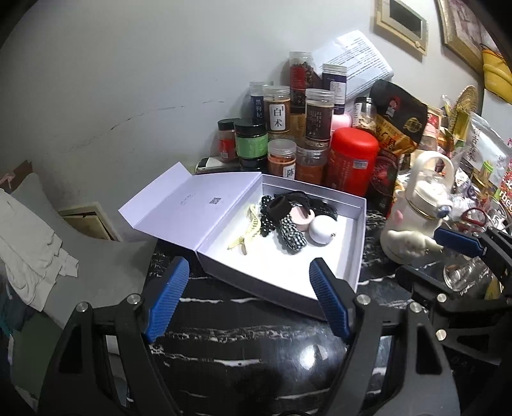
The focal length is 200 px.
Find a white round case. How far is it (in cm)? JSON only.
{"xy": [319, 230], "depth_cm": 31.2}
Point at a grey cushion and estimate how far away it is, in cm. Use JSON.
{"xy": [95, 256], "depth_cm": 63.8}
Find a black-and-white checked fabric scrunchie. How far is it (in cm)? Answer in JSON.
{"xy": [289, 235], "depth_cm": 30.9}
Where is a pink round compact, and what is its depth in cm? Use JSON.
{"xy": [301, 219], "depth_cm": 34.6}
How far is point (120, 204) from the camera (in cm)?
65.1
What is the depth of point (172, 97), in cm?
44.3
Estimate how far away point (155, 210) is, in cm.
42.0
